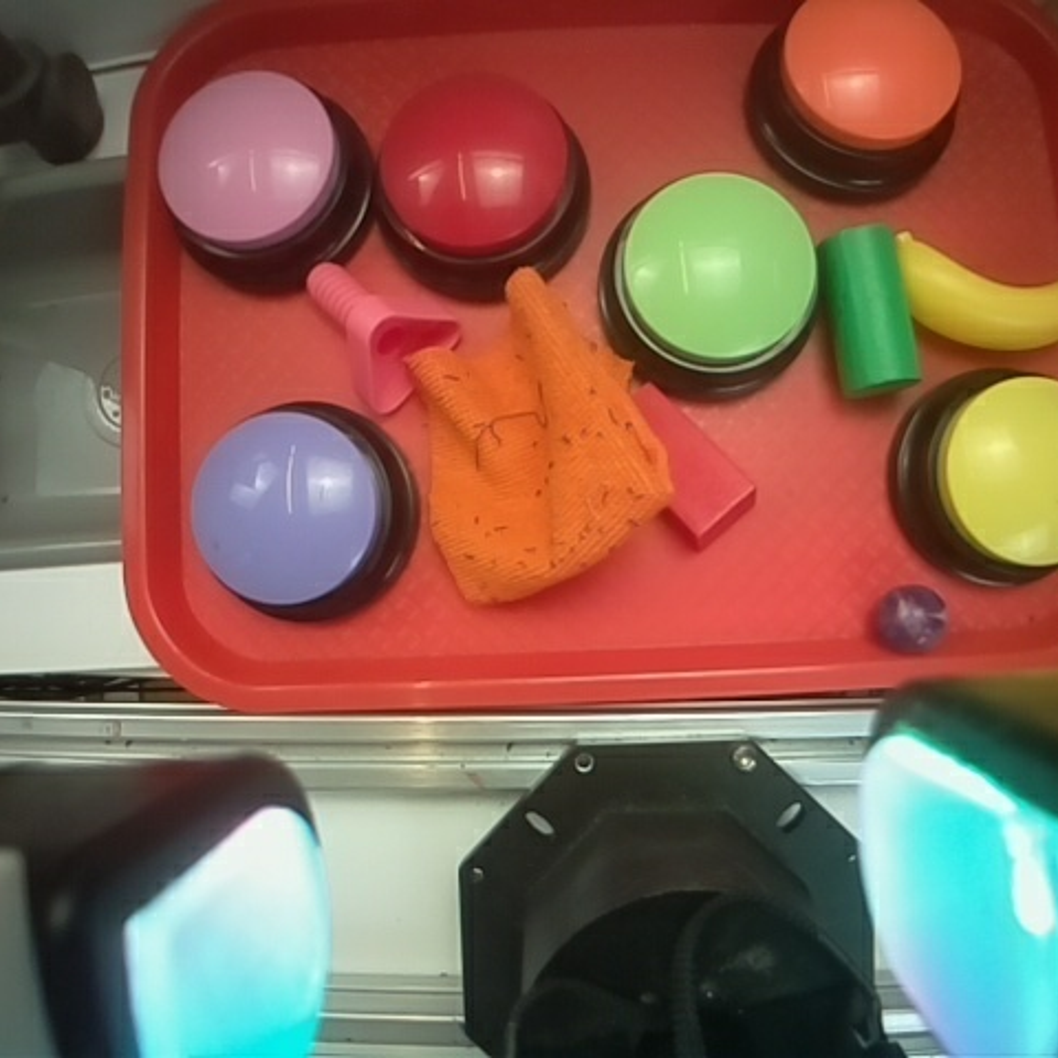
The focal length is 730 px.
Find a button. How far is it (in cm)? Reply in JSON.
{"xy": [472, 153], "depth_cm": 25.6}
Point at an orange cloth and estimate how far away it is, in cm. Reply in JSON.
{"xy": [534, 452], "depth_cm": 26.6}
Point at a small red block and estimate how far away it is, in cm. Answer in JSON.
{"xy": [695, 474], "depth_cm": 27.3}
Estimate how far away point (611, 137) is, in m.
0.294
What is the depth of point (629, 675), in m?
0.280
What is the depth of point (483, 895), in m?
0.267
